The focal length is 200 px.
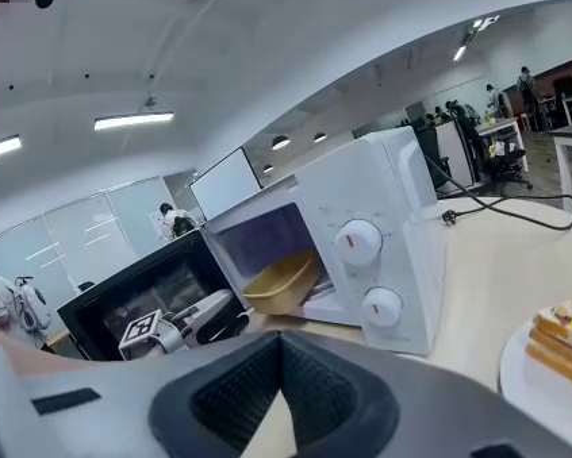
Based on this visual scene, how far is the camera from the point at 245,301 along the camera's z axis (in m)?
0.48

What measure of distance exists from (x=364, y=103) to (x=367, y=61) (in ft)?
3.41

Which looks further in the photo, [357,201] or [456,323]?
[456,323]

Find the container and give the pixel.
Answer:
[280, 277]

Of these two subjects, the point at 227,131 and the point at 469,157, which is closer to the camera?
the point at 469,157

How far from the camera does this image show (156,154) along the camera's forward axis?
11.485 ft

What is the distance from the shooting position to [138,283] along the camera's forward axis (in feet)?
1.18

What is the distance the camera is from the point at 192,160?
160.66 inches

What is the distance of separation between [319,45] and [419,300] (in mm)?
3394

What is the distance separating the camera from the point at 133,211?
10.092 ft

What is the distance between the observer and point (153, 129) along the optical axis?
134.27 inches

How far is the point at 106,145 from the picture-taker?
2750 mm

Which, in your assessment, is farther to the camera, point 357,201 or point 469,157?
point 469,157

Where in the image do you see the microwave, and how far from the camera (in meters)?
(377, 238), 0.162 meters

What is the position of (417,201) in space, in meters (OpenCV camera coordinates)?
(0.134, -0.027, 0.188)

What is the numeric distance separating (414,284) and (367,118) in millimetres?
3897

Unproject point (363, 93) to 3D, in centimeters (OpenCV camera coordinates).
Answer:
(135.3, -236.6, 307.2)

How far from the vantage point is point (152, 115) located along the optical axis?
2492 mm

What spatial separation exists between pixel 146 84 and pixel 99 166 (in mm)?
1608
